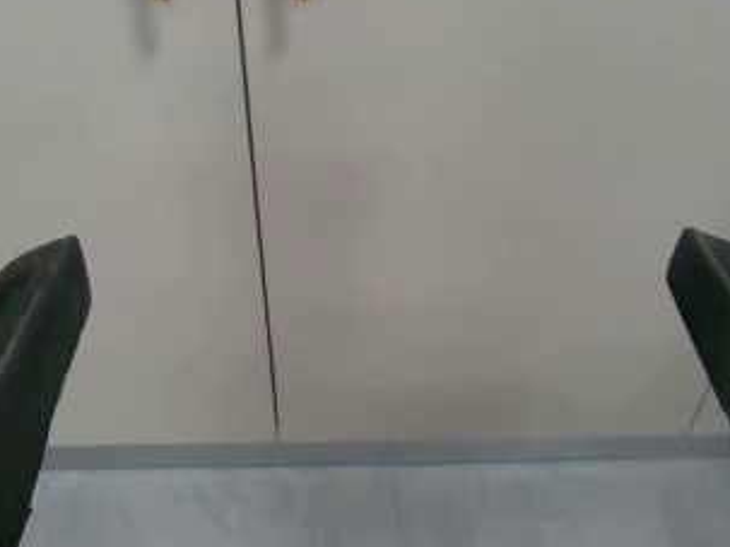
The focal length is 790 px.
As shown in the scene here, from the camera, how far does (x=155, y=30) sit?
50.0 centimetres

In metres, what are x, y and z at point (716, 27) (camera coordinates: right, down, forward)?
(0.227, -0.159, 0.530)

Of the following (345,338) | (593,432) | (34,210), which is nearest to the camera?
(34,210)

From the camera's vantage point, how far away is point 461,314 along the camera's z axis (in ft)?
2.21

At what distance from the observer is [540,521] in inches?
30.71

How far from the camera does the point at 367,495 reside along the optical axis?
0.79 meters

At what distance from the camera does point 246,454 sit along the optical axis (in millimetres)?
792

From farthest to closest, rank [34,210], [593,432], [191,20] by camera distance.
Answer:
[593,432] > [34,210] > [191,20]

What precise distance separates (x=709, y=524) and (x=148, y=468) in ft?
1.83

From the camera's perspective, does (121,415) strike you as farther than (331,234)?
Yes

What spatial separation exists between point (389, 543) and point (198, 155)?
428 mm

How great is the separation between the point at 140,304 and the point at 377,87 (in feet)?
0.87

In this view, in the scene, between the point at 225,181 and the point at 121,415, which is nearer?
the point at 225,181

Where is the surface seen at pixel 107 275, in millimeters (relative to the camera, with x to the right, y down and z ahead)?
(-206, 2, 622)

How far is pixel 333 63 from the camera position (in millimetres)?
524

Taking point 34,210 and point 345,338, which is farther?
point 345,338

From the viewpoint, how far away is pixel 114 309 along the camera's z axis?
0.64 metres

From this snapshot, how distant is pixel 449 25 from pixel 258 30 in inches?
4.77

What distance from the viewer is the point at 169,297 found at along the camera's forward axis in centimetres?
63.7

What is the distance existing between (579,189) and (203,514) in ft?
1.56

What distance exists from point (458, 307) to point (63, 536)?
0.45 meters

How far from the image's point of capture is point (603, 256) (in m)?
0.65

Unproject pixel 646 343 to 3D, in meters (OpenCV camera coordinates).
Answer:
(0.248, 0.062, 0.713)
